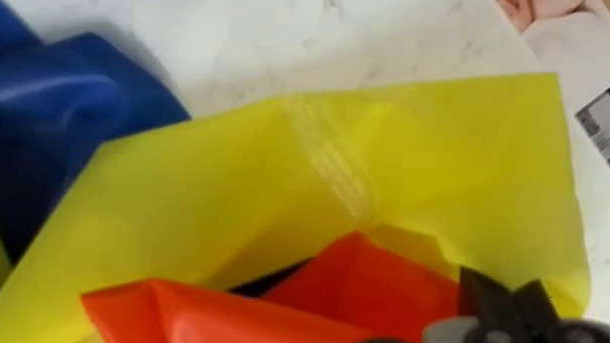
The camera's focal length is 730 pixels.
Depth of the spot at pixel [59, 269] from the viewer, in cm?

19.6 cm.

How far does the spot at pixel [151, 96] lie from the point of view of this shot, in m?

0.237 m.

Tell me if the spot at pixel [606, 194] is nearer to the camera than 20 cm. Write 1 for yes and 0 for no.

0

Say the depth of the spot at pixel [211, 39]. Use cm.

24.1 cm.

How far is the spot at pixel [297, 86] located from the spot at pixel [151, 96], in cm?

4.6 cm.

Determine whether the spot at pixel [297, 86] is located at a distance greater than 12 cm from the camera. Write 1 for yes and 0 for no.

1

